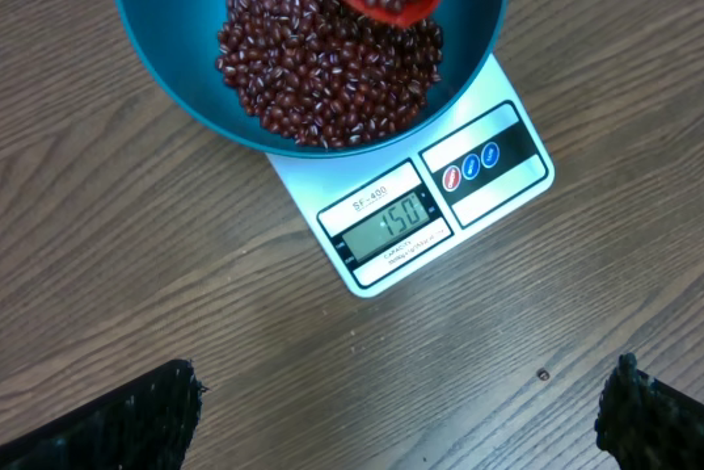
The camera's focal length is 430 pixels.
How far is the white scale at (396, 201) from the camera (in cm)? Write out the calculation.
Actual span ≈ 15.2 cm
Edge pixels: (313, 229), (523, 109)
Apparent span = √((523 − 313)² + (229 − 109)²) = 242 px
Distance from the camera = focal length × actual span / apparent span = 430 × 15.2 / 242 = 27.0 cm
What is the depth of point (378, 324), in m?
0.281
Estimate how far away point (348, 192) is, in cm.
25.9
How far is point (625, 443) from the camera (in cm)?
8.8
